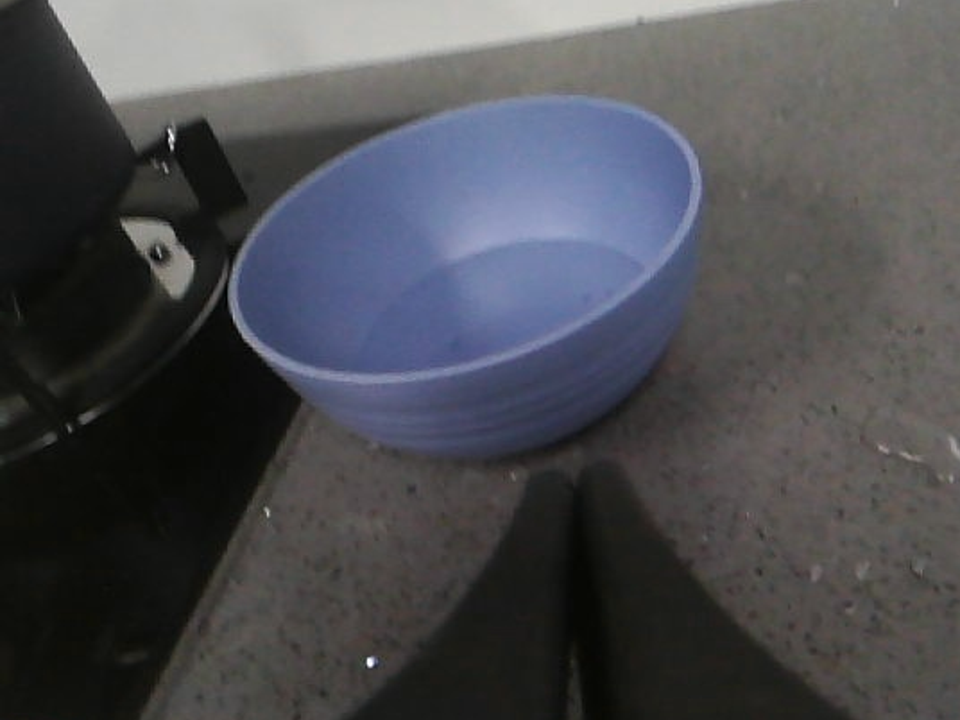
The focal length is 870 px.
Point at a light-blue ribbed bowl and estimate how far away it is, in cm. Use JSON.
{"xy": [471, 283], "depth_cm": 33.5}
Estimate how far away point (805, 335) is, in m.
0.300
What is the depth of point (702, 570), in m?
0.240
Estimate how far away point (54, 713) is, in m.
0.243
